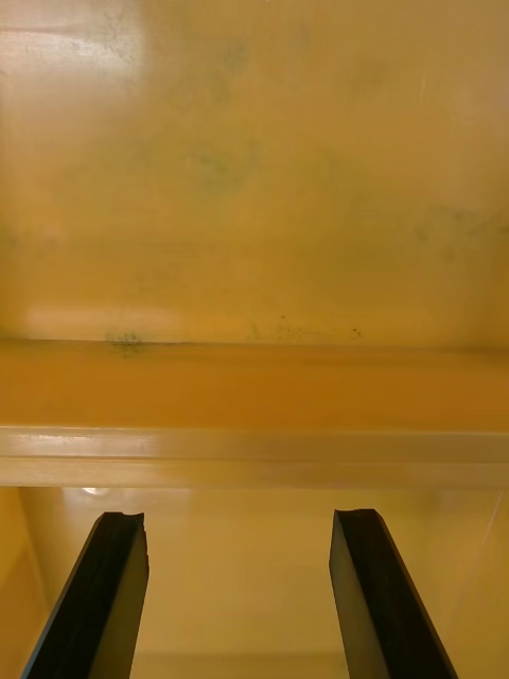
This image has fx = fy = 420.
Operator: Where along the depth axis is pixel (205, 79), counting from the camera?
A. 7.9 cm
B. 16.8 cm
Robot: B.
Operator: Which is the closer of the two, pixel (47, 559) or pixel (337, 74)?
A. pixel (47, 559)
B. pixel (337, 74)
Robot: B.
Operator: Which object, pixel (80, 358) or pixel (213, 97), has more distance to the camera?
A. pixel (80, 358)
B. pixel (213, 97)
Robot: A.
